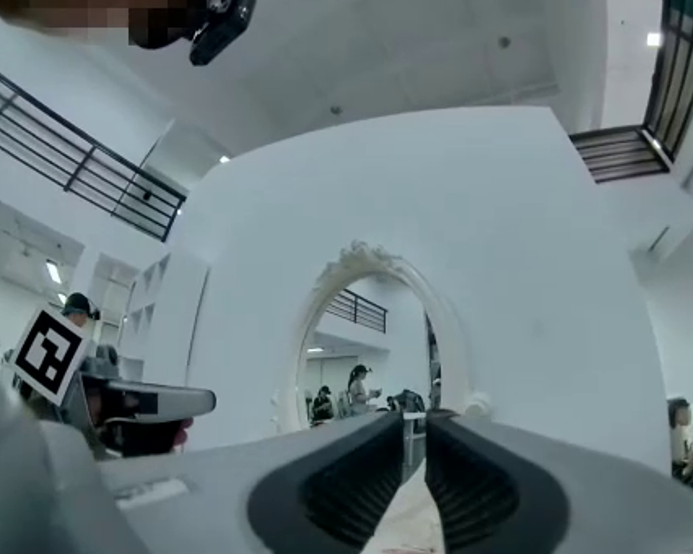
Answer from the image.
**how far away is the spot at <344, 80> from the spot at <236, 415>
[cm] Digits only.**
492.9

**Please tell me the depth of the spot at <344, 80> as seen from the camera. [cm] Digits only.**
378.0

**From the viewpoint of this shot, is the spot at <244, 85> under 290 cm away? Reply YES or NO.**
NO

